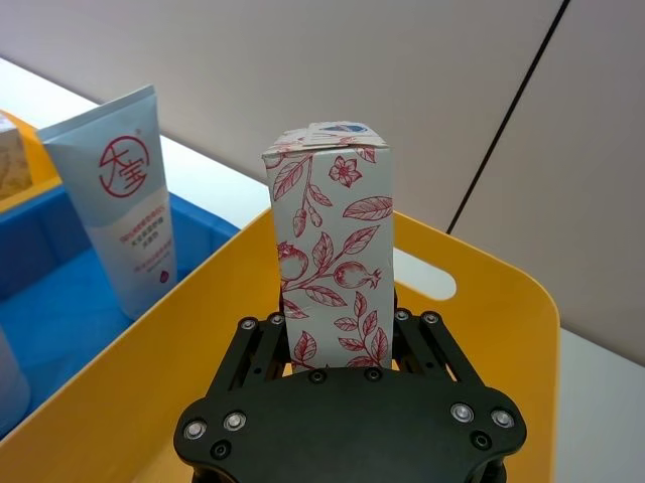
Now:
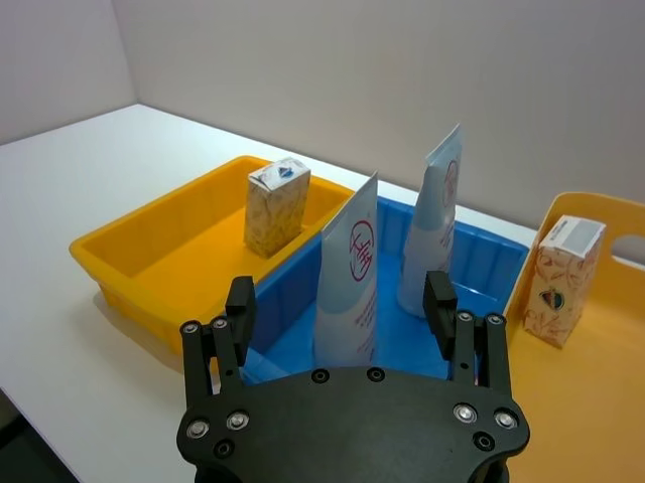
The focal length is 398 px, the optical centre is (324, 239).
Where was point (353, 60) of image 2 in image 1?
out of view
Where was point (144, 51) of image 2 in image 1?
out of view
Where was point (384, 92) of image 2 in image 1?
[164, 29]
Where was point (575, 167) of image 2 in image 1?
hidden
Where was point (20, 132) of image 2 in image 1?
out of view
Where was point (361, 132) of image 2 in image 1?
[151, 78]
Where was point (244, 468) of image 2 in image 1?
on the gripper
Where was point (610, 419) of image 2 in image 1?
hidden
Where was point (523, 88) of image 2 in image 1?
[296, 45]
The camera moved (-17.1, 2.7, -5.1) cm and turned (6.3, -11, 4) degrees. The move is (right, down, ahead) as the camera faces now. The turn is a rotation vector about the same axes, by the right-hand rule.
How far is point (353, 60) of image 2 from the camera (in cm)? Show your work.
In image 1: out of view, so can't triangulate
Estimated depth: about 50.0 cm
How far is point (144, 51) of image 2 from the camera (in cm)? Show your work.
In image 1: out of view, so can't triangulate
Estimated depth: about 73.2 cm
